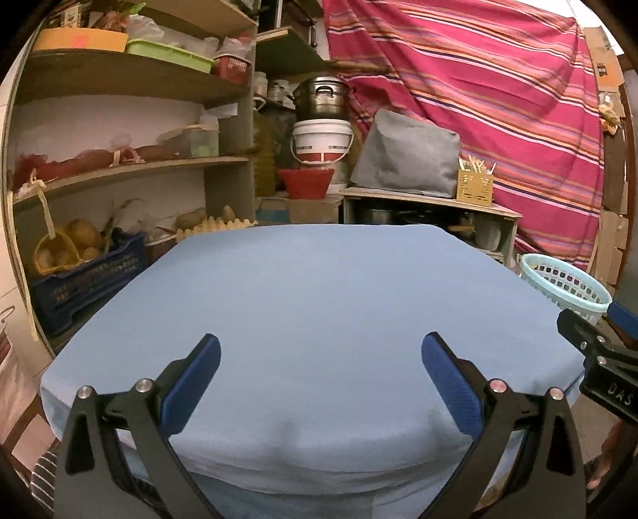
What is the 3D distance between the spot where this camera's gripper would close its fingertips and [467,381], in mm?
82

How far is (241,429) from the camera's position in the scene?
5.55 inches

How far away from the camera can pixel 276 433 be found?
140 millimetres

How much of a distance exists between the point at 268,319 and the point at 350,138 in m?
1.10

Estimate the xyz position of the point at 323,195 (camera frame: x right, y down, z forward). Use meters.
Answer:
(0.020, -0.279, 1.008)

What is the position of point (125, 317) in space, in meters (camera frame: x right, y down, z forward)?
(-0.269, 0.077, 0.257)

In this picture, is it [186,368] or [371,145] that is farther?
[371,145]

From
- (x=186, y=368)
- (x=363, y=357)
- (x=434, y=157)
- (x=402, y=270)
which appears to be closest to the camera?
(x=186, y=368)

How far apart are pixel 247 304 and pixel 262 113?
1154 millimetres

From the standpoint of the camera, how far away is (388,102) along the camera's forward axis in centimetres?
105.3

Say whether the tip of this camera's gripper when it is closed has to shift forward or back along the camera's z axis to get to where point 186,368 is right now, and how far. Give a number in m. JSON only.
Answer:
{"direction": "back", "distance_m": 0.053}

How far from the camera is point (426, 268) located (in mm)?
399

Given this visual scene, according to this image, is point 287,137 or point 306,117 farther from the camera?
point 287,137

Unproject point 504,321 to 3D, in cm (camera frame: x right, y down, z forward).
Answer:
(23.4, 7.5, 23.9)

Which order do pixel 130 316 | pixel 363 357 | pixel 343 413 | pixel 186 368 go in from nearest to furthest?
pixel 186 368
pixel 343 413
pixel 363 357
pixel 130 316

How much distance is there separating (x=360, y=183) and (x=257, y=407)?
1113mm

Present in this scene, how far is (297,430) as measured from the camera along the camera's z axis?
0.14 m

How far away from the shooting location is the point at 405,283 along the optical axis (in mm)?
349

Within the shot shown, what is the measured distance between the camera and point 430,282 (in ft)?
1.15

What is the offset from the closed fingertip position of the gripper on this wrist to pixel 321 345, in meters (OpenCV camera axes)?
(0.002, 0.047, 0.101)

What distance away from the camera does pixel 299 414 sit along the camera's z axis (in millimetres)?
157

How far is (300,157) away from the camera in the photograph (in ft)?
3.69

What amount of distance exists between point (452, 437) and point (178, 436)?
0.664 ft

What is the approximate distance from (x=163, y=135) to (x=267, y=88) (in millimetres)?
733

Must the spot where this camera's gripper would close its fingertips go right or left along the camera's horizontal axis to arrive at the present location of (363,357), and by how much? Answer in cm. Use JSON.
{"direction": "right", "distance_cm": 4.2}

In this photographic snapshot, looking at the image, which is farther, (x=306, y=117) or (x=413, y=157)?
(x=306, y=117)

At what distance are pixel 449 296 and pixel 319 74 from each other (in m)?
1.43
